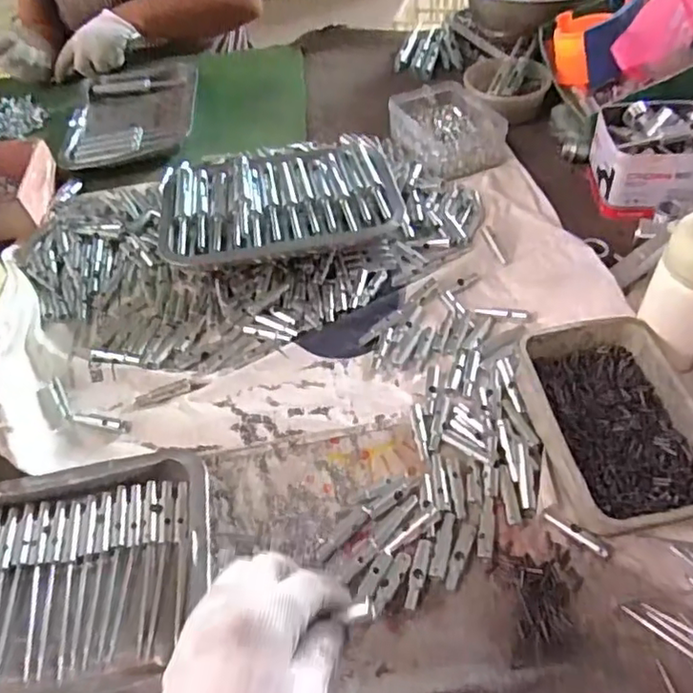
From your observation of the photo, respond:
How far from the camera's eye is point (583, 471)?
0.458 m

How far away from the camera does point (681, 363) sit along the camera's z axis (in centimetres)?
52.9

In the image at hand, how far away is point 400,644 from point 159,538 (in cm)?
19.7

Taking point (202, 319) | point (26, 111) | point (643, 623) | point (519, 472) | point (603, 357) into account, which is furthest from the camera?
point (26, 111)

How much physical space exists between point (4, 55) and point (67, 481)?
81.9cm

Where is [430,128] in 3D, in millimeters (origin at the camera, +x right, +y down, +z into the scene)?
(111, -290, 809)

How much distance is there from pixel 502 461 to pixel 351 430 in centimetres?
12.9

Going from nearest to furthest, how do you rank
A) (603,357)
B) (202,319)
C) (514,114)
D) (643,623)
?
1. (643,623)
2. (603,357)
3. (202,319)
4. (514,114)

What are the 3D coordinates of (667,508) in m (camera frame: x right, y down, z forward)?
(0.230, 0.116, 0.435)

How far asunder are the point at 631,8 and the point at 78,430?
0.780m

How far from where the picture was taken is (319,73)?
98.9 cm

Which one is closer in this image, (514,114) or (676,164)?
(676,164)

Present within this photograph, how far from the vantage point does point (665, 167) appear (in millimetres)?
646

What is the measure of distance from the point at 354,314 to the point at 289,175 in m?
0.208

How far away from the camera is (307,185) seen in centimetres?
69.6

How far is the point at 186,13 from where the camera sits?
1.066 meters

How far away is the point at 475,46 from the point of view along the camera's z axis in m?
0.997

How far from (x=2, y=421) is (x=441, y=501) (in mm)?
358

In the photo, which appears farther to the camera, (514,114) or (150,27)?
(150,27)

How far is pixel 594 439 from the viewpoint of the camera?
48.8cm

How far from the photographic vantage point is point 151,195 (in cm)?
77.3

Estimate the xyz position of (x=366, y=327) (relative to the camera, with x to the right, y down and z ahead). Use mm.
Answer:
(19, -18, 603)

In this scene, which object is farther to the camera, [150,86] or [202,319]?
[150,86]
